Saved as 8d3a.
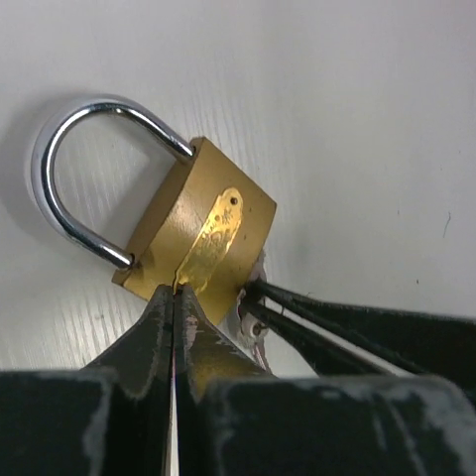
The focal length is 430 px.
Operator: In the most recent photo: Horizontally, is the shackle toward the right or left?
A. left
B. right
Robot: A.
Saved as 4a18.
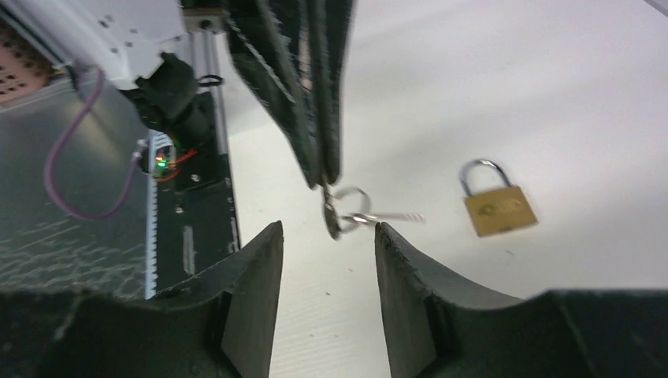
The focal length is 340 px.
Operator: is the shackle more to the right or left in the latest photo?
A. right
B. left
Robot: A.
